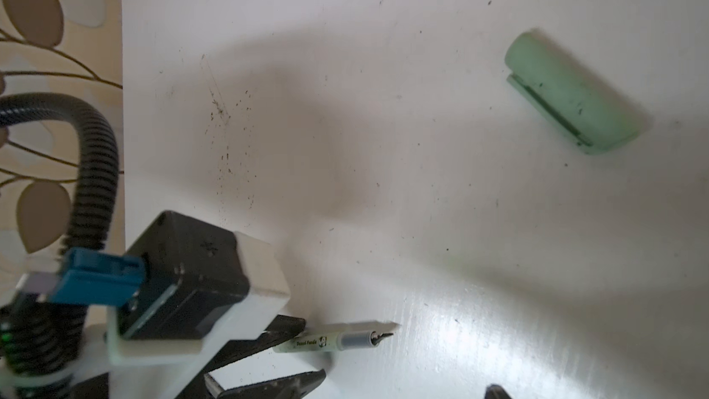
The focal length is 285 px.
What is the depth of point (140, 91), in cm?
40.8
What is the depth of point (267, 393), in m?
0.156
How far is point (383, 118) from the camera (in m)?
0.168
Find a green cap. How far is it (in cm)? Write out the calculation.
Location: (574, 93)
Opposite edges: (507, 51), (629, 142)
Span in pixels = √((629 − 507)² + (142 − 51)²) = 152 px
Actual span ≈ 5.9 cm
Depth = focal length × actual span ÷ span in pixels = 285 × 5.9 ÷ 152 = 11.1 cm
